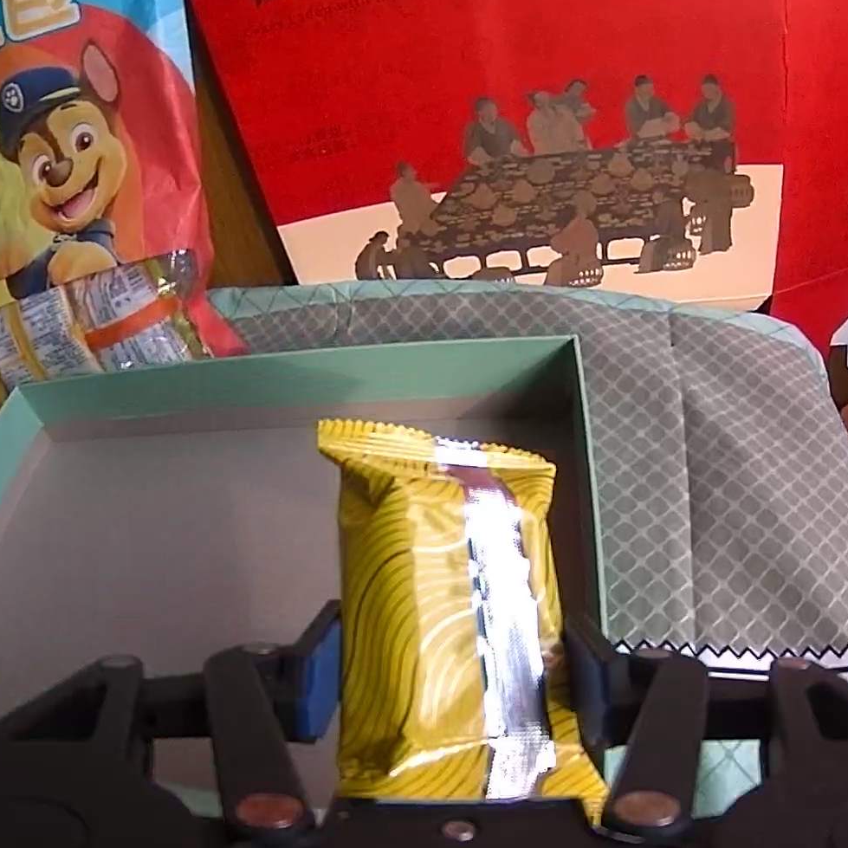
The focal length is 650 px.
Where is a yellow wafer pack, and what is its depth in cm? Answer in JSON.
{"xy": [453, 682], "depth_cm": 10.9}
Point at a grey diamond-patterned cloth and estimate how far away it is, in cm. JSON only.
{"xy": [746, 545], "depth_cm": 29.4}
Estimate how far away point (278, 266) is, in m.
0.47
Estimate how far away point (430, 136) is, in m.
0.37
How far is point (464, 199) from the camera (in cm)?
40.6
